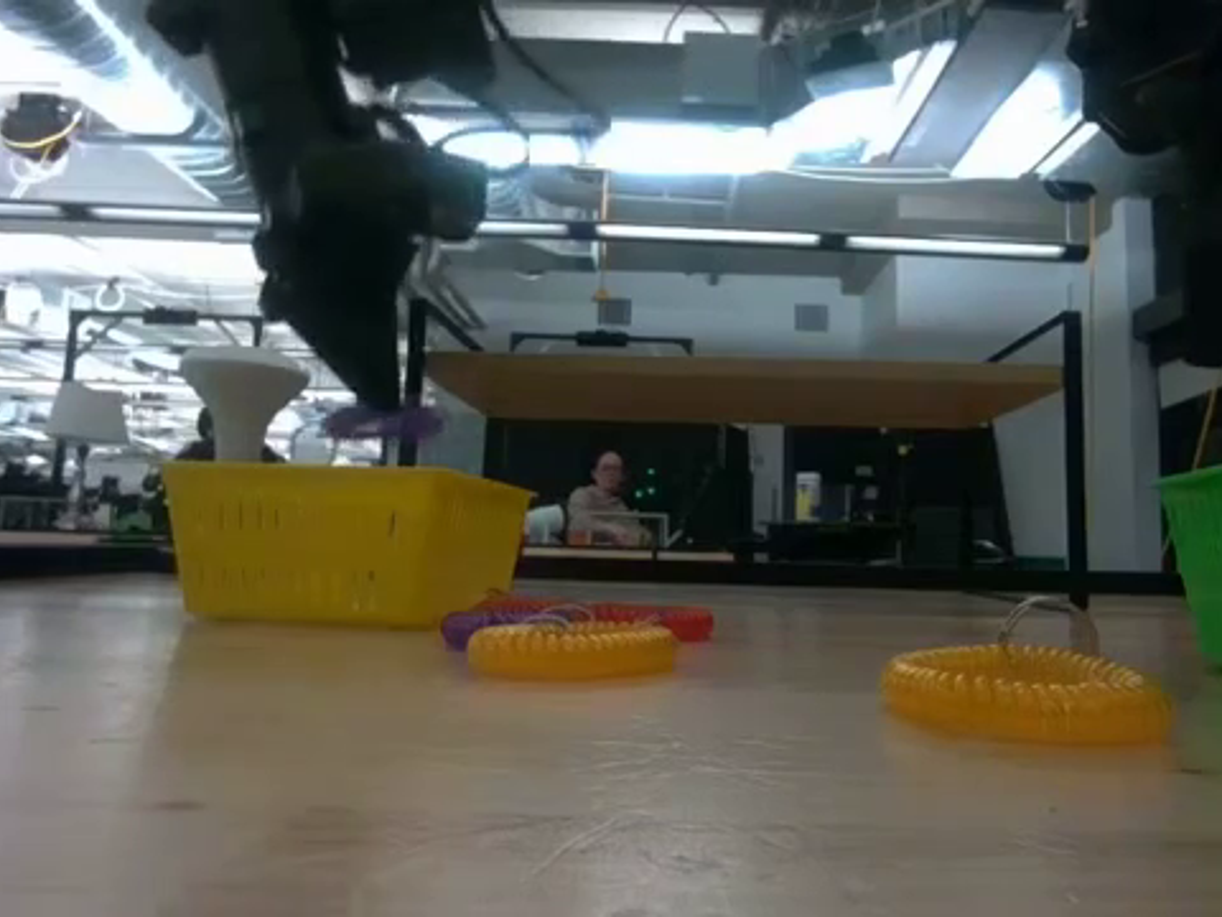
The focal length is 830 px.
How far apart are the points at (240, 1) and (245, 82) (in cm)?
3.6
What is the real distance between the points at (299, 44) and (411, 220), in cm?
9.4
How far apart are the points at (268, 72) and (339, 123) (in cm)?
3.6
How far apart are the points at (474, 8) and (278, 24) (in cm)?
9.0
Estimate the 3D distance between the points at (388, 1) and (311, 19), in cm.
4.1
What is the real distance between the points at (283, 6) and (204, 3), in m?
0.035
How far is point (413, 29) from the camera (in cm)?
39.9
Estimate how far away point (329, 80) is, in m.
0.398
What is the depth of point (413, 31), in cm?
39.9
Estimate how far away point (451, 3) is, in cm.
39.8
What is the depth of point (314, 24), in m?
0.400
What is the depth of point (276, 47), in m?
0.384
